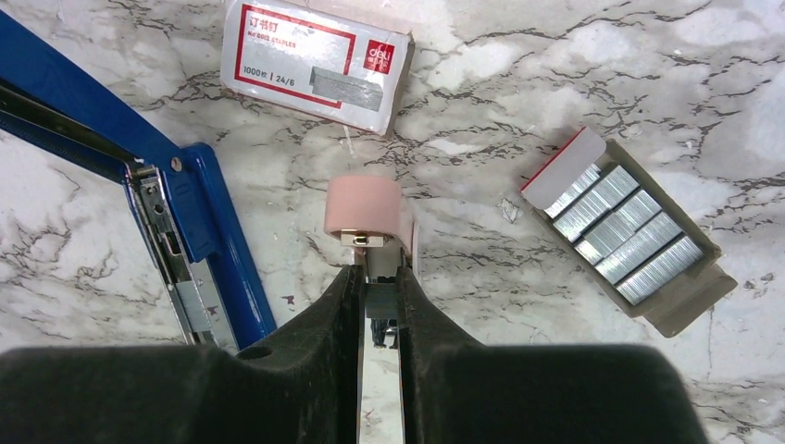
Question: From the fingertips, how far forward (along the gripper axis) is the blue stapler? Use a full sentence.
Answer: Moving straight along its axis, the tool tip reaches the level of the blue stapler after 2.1 centimetres.

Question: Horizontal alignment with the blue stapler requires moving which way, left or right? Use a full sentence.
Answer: Relative to my fingers, the blue stapler is on my left.

